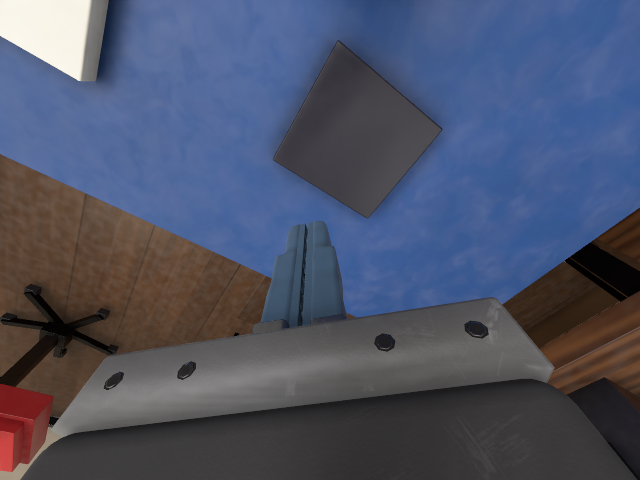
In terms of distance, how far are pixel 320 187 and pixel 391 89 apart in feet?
0.41

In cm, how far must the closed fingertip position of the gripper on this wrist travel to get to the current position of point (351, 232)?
21.2

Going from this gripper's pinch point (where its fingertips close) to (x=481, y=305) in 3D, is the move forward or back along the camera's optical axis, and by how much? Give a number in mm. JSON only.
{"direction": "back", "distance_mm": 92}

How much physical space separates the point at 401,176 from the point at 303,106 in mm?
135

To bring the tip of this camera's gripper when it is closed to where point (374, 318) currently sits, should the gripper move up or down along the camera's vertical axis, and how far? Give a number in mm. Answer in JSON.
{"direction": "down", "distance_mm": 22}

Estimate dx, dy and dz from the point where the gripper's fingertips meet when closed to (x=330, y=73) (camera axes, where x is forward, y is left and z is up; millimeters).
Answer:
(90, -16, 159)

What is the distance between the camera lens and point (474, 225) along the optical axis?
1.171 ft

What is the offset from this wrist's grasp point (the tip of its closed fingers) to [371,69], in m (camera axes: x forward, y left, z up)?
(0.089, -0.055, 0.162)

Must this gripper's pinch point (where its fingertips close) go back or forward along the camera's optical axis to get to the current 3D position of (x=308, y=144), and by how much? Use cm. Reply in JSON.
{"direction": "forward", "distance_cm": 12.4}

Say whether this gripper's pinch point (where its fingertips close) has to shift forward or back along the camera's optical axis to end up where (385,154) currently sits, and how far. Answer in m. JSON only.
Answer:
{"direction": "forward", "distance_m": 0.131}

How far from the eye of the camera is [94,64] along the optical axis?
0.25m

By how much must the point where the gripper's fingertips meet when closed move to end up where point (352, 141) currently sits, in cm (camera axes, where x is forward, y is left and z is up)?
(12.3, -4.1, 10.6)

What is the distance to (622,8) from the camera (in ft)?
0.78

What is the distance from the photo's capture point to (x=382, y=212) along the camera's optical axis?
344 millimetres

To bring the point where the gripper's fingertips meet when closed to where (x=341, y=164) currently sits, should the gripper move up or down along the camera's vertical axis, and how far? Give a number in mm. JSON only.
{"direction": "up", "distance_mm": 85}

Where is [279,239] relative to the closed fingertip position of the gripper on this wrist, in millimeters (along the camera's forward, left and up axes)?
(210, 53, -1)

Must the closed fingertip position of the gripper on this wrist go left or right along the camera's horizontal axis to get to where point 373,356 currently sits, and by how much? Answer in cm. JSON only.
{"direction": "right", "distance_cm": 1.8}

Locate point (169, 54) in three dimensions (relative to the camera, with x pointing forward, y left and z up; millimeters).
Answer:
(249, 148, 183)

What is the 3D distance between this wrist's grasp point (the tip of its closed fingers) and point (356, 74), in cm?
18.7

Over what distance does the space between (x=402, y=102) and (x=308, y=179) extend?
0.415 feet
